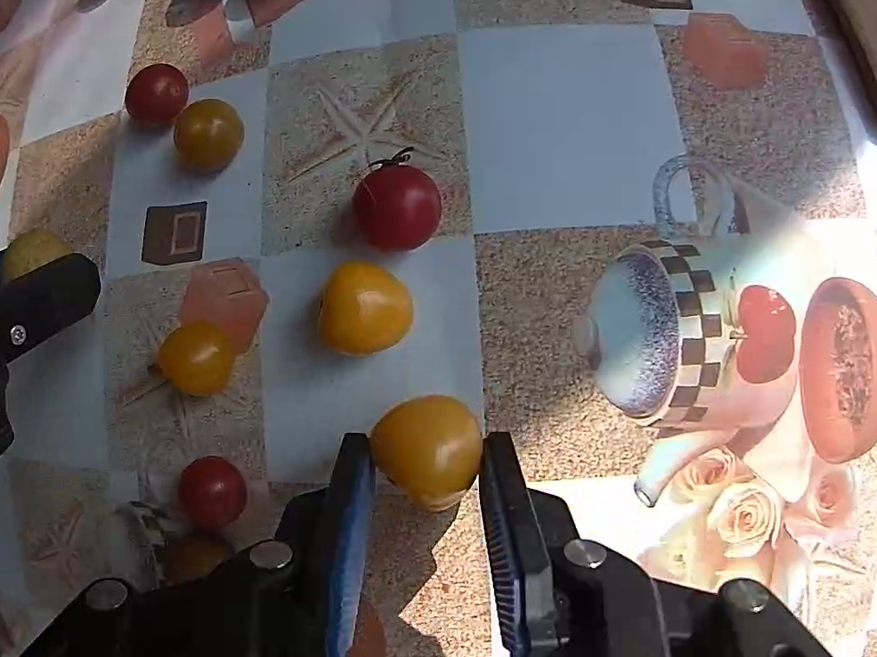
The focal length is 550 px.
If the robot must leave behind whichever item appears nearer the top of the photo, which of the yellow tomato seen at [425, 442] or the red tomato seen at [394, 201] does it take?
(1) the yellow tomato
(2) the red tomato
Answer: (1) the yellow tomato
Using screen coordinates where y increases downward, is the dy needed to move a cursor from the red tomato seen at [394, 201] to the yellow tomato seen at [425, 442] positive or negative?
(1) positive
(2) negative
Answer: (1) positive
